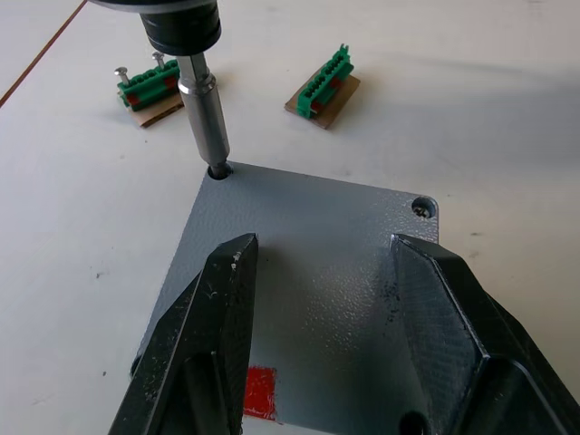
**Question:** From the camera's view, does the green terminal block seen at x=317, y=94 sit to the right or to the left of the small screw? Answer in JSON.
**Answer:** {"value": "right"}

**Question:** Is the green terminal block seen at x=317, y=94 too wide for a 30mm grip? Answer in JSON.
**Answer:** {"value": false}

